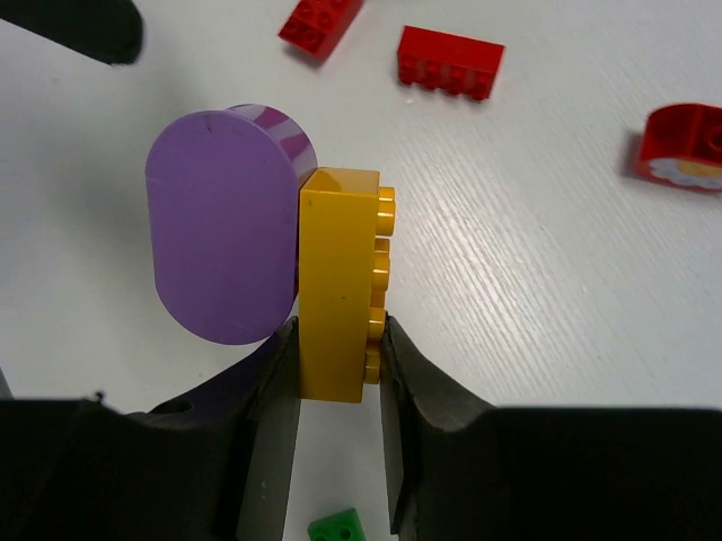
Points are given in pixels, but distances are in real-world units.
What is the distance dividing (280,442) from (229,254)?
4.9 centimetres

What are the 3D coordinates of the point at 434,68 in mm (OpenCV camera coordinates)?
(46, -130, 273)

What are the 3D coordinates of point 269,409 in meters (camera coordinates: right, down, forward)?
(-0.018, 0.025, 0.084)

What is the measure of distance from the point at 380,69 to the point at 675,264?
22.8 cm

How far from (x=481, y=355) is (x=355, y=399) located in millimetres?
167

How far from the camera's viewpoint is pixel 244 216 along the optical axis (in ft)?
0.361

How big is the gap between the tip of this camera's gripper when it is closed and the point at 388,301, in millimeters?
142

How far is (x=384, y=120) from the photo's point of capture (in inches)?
11.83

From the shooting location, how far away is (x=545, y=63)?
0.290 meters

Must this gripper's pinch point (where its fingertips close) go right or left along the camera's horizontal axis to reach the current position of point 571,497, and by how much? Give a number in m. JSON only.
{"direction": "right", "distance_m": 0.021}

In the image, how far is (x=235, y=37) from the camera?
1.048 ft

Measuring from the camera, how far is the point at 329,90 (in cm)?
30.7

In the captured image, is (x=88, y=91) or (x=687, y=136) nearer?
(x=687, y=136)

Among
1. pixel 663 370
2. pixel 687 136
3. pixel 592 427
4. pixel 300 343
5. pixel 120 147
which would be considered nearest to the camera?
pixel 592 427

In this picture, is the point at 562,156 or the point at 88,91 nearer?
the point at 562,156

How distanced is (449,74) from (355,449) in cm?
24.6

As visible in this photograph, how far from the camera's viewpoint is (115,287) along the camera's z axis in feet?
1.031

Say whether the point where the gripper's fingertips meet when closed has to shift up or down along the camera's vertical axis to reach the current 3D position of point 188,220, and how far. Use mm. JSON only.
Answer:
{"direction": "up", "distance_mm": 31}

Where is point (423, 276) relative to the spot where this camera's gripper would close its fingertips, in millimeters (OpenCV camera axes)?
(47, -17, 139)

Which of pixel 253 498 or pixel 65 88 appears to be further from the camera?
pixel 65 88

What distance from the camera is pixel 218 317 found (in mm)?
123

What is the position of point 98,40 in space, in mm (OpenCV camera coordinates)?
(-69, -62, 114)

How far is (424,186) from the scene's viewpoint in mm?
293

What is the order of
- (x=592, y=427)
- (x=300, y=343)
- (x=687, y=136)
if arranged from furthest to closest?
(x=687, y=136) → (x=300, y=343) → (x=592, y=427)

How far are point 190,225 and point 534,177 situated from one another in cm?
23.8

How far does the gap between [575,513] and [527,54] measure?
1.065ft

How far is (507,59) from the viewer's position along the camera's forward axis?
0.294 metres
